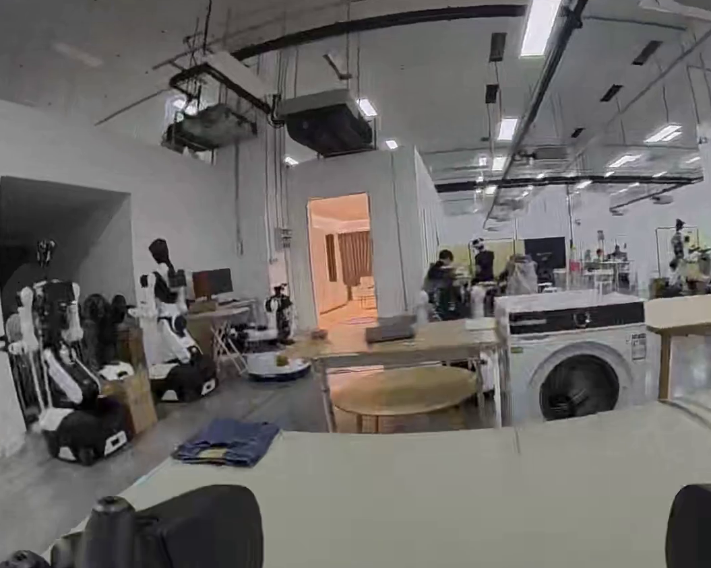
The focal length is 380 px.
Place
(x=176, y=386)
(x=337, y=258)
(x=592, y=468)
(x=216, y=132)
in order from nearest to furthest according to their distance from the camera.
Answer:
(x=592, y=468)
(x=176, y=386)
(x=216, y=132)
(x=337, y=258)

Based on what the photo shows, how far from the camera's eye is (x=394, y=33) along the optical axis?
19.937 feet

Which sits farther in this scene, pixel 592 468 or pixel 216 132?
pixel 216 132

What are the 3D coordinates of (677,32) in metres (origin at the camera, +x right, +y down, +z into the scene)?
(5.461, -4.926, 4.300)

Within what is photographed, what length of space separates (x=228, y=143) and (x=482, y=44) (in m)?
4.955

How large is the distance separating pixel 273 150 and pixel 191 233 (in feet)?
6.703

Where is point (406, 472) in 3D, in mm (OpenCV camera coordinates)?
(101, 444, 829)

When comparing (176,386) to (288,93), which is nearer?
(176,386)

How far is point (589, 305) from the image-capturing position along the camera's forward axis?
4.175ft

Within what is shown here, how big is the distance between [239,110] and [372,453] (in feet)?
20.454

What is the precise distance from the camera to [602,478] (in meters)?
0.607

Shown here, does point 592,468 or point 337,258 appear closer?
point 592,468

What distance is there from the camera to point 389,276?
649.5cm

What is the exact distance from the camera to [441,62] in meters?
6.934

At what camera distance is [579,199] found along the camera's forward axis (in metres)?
7.511

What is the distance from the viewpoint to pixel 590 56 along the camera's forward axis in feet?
19.712

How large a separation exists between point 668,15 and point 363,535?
26.071 ft

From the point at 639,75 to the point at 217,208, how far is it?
30.025 ft

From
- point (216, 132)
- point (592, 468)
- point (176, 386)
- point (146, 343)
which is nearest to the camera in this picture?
point (592, 468)

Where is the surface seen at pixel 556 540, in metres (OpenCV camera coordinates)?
(0.308, 0.433, 0.481)

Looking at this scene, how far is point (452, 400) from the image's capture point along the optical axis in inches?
64.66

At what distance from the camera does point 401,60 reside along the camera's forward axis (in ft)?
22.873

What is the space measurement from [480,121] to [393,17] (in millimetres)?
6298
